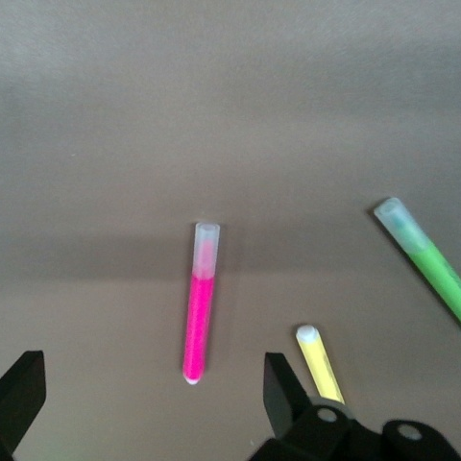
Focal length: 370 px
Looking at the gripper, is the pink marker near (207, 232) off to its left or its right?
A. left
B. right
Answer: B
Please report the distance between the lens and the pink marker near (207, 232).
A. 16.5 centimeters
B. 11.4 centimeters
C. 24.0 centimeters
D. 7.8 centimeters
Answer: C
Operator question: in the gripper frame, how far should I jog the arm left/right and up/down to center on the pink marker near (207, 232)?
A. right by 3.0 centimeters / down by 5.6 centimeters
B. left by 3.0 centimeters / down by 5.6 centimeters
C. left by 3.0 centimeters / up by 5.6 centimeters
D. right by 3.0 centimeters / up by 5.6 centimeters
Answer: D
